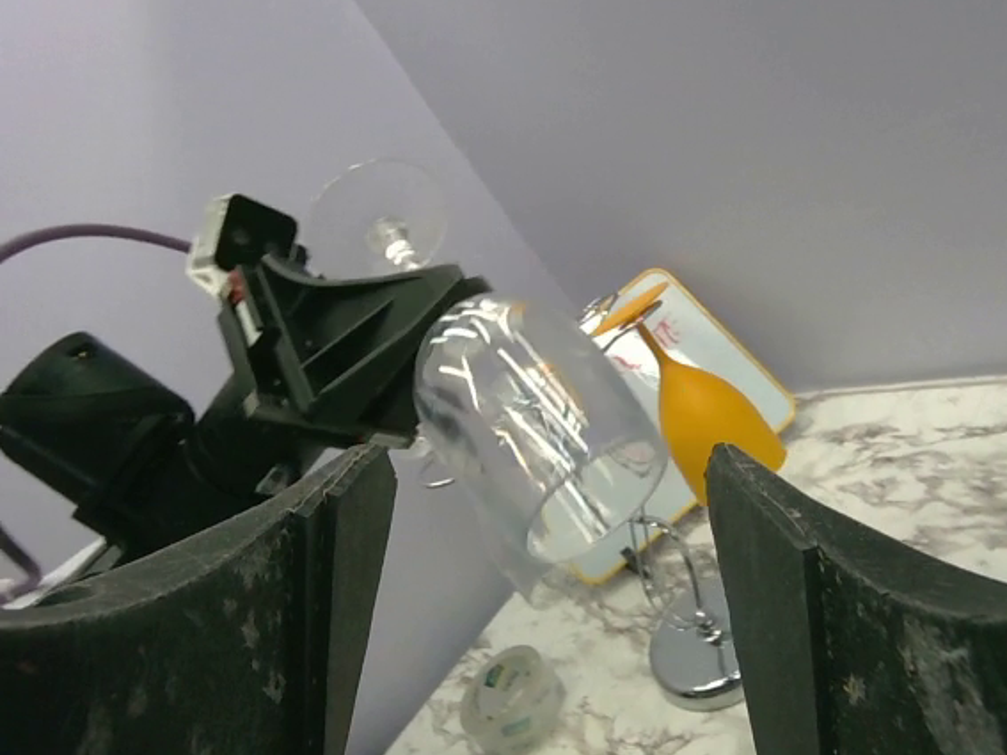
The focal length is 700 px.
Q1. Exceeds 43 mm in width: the tape roll at (510, 706)? Return a boolean.
A1. True

Q2. What distance is the tape roll at (510, 706) from the camera at?
A2. Approx. 724 mm

